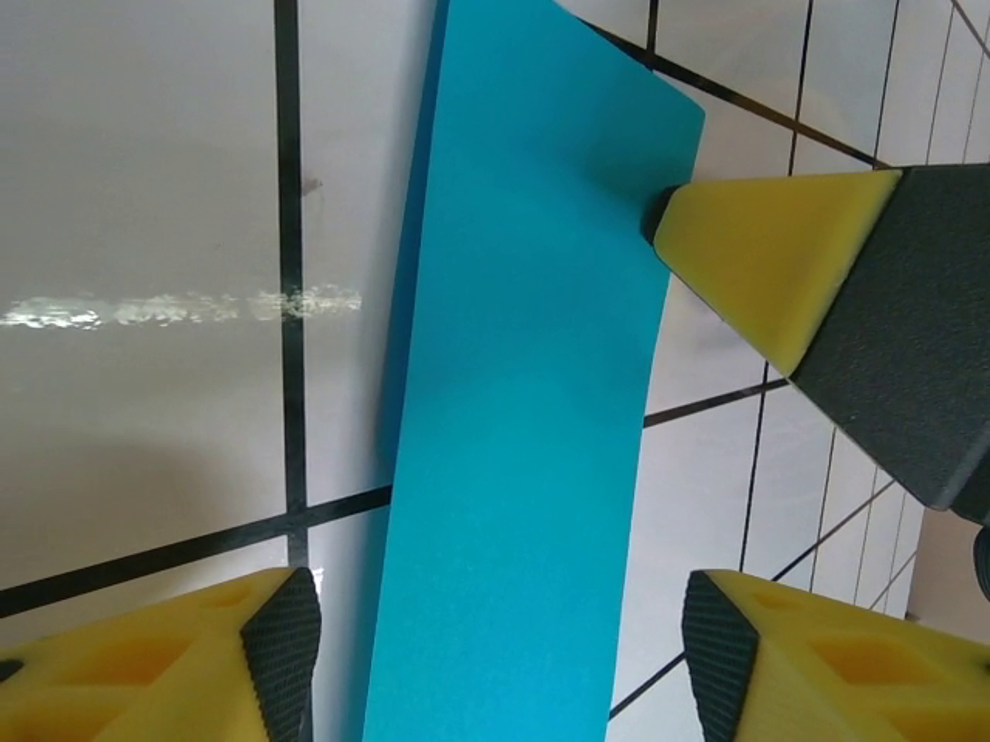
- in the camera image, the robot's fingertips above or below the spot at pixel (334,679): Above
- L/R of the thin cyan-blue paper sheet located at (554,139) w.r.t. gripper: Right
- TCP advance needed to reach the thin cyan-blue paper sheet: 7.5 cm
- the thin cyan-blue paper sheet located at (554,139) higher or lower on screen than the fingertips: Higher
